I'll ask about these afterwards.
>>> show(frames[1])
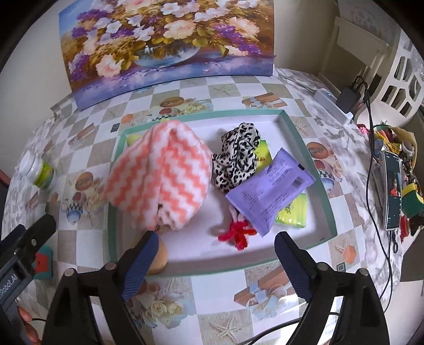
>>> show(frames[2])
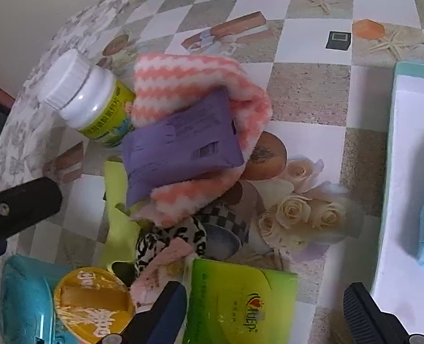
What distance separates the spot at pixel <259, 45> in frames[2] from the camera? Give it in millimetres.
238
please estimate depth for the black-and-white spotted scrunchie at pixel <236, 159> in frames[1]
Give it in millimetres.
195
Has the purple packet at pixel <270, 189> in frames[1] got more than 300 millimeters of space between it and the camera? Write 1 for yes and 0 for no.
0
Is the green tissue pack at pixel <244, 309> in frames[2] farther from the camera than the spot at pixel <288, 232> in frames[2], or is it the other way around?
spot at pixel <288, 232> in frames[2]
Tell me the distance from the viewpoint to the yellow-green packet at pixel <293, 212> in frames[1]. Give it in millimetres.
180
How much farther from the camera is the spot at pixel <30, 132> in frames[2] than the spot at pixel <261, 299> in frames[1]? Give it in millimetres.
239
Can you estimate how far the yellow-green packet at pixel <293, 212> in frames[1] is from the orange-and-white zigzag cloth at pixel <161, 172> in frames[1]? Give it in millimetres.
156
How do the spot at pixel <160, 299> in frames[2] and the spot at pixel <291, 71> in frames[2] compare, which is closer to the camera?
spot at pixel <160, 299> in frames[2]
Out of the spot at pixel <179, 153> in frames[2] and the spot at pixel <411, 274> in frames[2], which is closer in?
spot at pixel <411, 274> in frames[2]
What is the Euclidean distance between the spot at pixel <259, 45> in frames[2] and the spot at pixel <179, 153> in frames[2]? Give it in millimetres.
135
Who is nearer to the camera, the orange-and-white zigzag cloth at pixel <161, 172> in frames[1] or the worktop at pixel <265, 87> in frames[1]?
orange-and-white zigzag cloth
